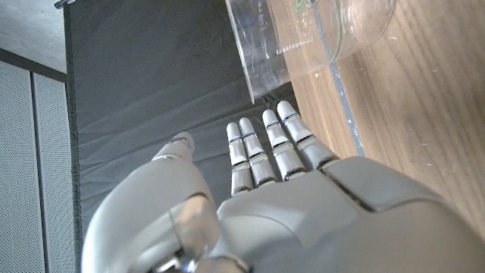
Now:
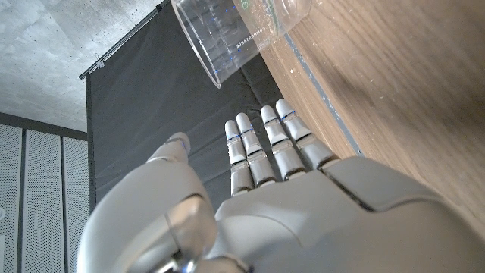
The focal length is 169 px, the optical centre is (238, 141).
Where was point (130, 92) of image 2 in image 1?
[121, 41]
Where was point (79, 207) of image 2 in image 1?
[55, 154]
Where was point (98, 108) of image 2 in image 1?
[81, 52]
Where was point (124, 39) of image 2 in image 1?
out of view
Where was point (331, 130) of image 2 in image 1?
[346, 148]
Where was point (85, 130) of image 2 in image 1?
[61, 70]
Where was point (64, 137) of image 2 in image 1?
[35, 74]
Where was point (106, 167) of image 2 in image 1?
[91, 124]
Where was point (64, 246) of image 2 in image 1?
[40, 192]
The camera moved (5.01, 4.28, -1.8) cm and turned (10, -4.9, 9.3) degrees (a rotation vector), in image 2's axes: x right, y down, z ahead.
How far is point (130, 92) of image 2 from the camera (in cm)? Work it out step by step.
Match in image 1: (121, 41)
Lens distortion: small, but non-square pixels can throw off triangulation
Depth: about 78.9 cm
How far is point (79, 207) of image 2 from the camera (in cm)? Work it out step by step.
Match in image 1: (55, 154)
Lens distortion: small, but non-square pixels can throw off triangulation
Depth: about 119.2 cm
